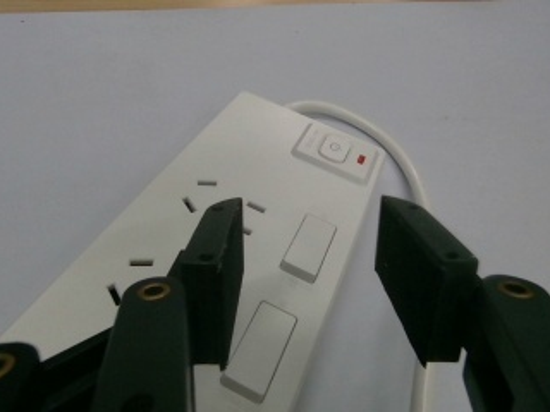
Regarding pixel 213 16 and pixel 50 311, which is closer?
pixel 50 311

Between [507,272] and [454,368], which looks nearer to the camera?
[454,368]

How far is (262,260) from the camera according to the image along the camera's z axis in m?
0.14

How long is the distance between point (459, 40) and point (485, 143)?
160 millimetres

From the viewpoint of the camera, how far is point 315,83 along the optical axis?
0.26m

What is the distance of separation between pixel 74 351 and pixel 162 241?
73 millimetres

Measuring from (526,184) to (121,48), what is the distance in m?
0.28

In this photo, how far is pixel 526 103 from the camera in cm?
29.9

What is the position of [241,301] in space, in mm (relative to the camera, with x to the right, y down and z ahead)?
(-11, 32, 126)

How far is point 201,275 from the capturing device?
72mm

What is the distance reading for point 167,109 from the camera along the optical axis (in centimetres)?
21.9

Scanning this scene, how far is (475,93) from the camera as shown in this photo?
29.4cm

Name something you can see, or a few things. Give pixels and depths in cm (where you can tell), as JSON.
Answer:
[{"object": "cable", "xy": [411, 172]}, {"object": "red light", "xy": [363, 160], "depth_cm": 18.0}, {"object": "power strip", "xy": [253, 162], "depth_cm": 16.9}]

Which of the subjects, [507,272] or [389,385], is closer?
[389,385]

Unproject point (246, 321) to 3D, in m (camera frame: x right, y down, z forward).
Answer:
(-0.009, 0.038, 0.122)

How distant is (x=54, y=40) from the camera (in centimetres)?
24.4

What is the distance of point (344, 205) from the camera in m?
0.16
